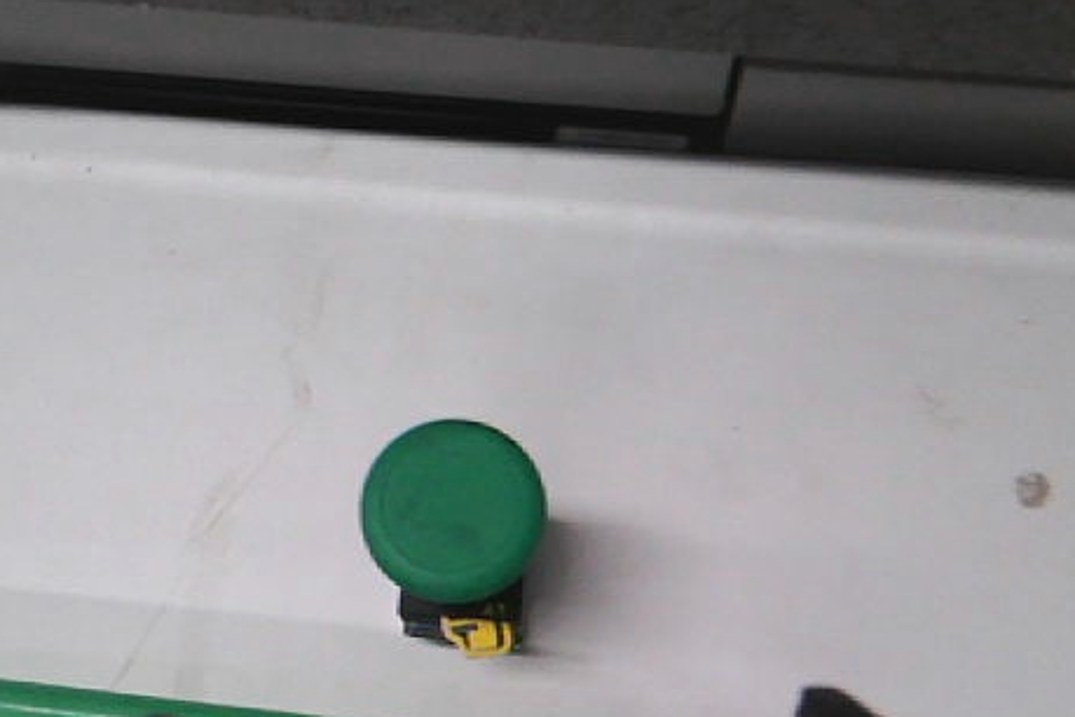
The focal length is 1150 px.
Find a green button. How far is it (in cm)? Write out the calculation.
Location: (450, 502)
Opposite edges: (411, 592), (492, 429)
Span in the image = √((492 - 411)² + (592 - 429)²) = 182 px
Physical span ≈ 3.8 cm
Depth = focal length × physical span / span in the image = 1150 × 3.8 / 182 = 24.0 cm
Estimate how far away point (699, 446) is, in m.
0.317
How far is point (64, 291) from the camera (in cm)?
33.9
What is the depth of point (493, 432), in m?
0.239
